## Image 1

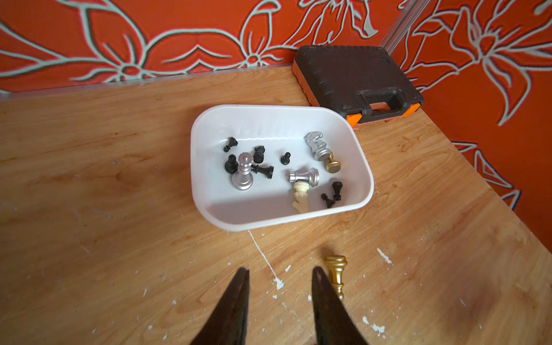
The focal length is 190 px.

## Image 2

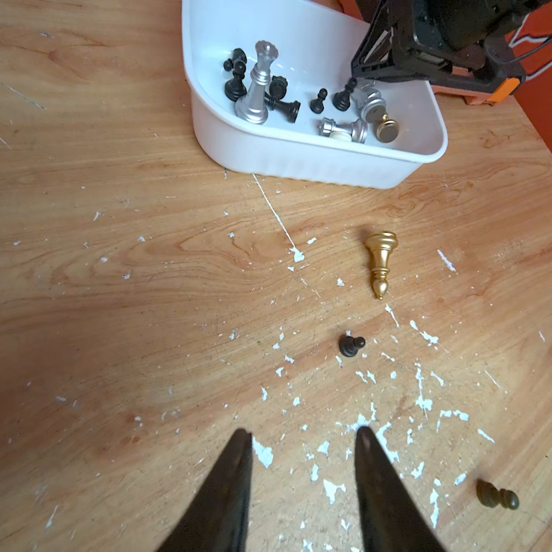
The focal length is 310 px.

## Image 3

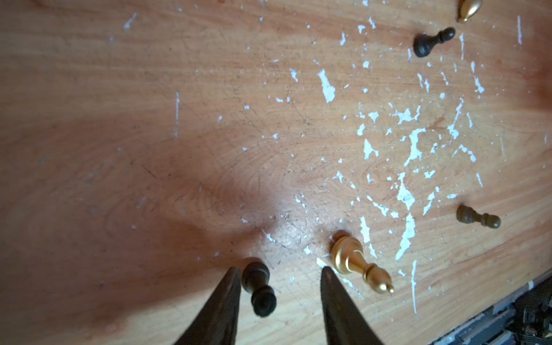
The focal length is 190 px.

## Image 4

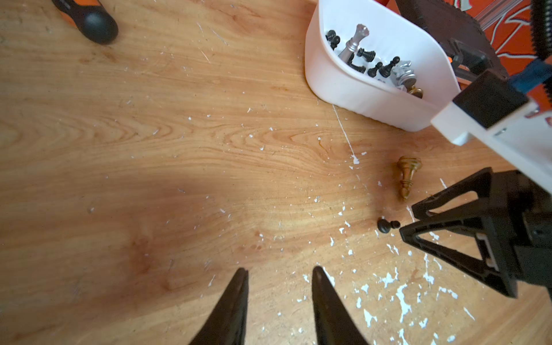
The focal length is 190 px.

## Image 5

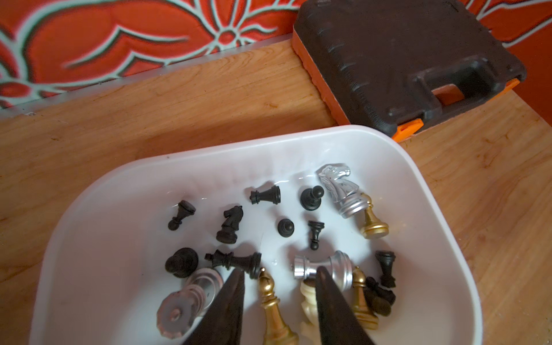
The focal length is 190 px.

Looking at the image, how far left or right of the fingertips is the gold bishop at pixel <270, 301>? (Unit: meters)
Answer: left: 0.007 m
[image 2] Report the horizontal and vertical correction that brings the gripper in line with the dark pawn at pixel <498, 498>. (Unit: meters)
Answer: right: 0.151 m, then down: 0.167 m
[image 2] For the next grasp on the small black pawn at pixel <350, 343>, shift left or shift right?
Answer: right
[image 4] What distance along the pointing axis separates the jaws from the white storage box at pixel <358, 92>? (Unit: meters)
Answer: approx. 0.193 m
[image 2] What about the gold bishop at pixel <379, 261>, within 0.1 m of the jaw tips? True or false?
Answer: false
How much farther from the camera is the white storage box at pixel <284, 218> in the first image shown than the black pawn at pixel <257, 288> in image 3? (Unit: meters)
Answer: 0.114 m
